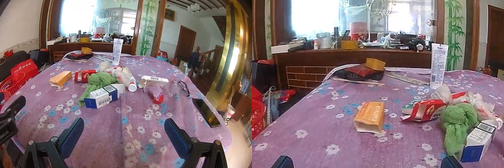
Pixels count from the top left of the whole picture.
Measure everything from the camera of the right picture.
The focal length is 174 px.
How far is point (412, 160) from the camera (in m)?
0.247
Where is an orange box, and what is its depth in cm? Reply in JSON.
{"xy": [369, 117], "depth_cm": 32.9}
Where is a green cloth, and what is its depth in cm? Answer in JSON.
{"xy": [458, 126], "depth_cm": 28.1}
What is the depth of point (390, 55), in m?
1.008
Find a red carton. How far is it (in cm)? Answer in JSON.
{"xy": [425, 110], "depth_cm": 32.9}
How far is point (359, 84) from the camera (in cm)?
61.3
